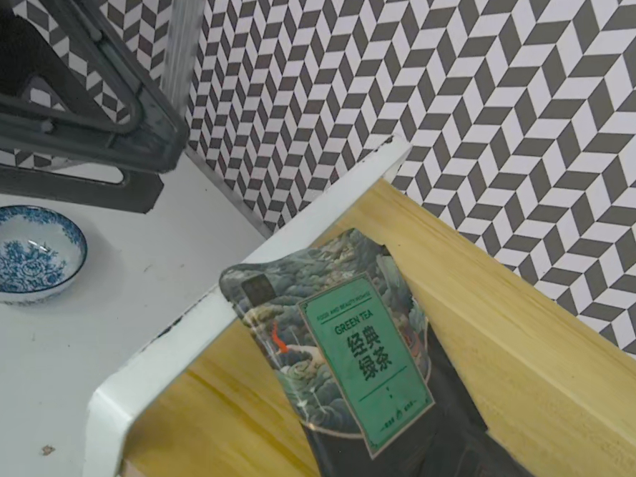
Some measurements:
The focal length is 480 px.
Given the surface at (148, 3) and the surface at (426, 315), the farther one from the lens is the surface at (148, 3).
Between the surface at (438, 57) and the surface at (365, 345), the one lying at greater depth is the surface at (438, 57).
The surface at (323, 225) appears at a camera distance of 199 millimeters.
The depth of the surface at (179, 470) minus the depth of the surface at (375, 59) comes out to -418 millimeters.
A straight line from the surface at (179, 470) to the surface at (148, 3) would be 663 millimeters long.
